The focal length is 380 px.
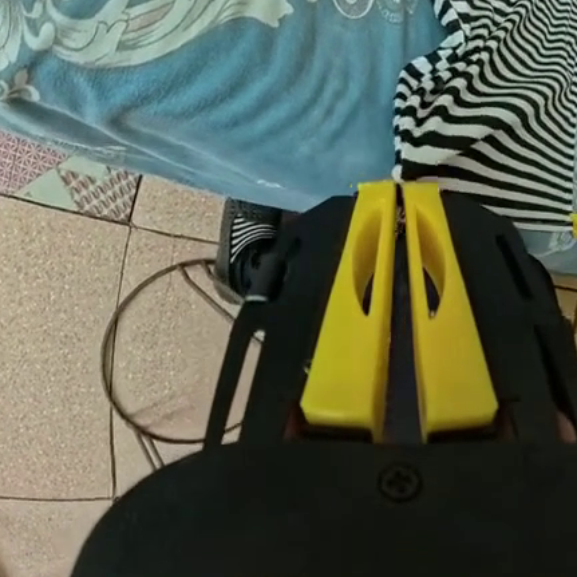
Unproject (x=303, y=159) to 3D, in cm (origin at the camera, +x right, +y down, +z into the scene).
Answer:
(0.8, -9.0, 25.8)

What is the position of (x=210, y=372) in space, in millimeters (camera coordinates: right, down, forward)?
(-202, 215, 977)

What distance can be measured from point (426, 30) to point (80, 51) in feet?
0.921

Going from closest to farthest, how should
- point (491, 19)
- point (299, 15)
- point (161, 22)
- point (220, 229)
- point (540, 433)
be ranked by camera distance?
point (540, 433) < point (161, 22) < point (299, 15) < point (491, 19) < point (220, 229)

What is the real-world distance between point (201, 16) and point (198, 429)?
998 mm

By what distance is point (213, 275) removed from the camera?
2.811ft

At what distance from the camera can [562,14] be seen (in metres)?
0.420

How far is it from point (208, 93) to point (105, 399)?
2.733 ft

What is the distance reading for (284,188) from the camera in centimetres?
31.6

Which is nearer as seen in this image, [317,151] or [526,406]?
[526,406]

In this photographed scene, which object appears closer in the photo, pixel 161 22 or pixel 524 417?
pixel 524 417

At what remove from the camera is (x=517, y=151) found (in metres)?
0.402

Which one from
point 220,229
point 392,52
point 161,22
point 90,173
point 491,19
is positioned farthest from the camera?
point 220,229

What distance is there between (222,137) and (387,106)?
0.130 meters

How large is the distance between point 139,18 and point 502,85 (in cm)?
39.8

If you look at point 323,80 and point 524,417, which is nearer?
point 524,417

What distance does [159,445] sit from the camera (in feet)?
3.110

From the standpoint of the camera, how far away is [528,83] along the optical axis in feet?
1.268

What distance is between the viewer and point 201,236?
2.786ft

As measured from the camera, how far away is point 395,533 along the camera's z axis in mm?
49

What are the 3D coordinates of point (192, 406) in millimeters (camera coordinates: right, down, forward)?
(-255, 304, 973)

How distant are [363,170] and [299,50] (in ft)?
0.354

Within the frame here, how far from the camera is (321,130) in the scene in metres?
0.240
